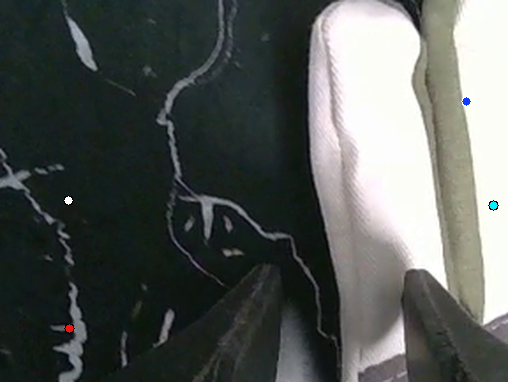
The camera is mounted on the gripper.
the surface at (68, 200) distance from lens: 14.0 cm
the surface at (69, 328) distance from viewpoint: 14.1 cm
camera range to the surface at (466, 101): 15.2 cm
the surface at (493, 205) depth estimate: 15.7 cm
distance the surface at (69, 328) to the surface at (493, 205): 9.6 cm
